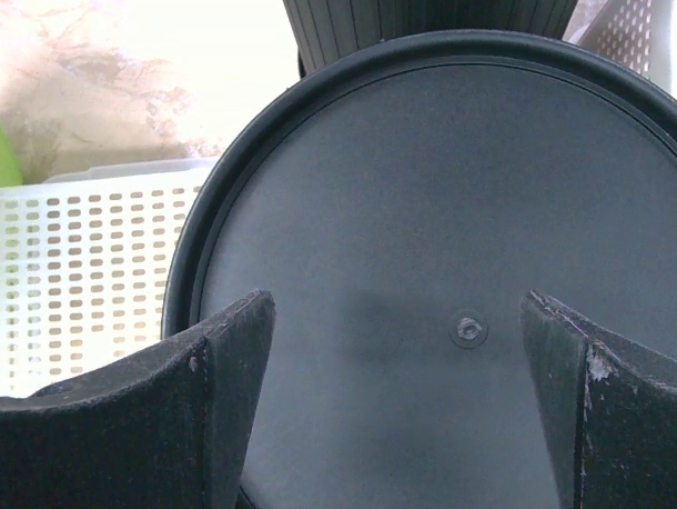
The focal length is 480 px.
lateral gap from the fingertips to the white basket at (76, 237) = Left: 0.241 m
the black bucket at (475, 169) depth along approach from the fingertips = 0.066 m
lateral gap from the fingertips to the black bucket at (475, 169) = Right: 0.032 m
remaining fingertip advance to the white basket at (76, 237) = 0.147 m
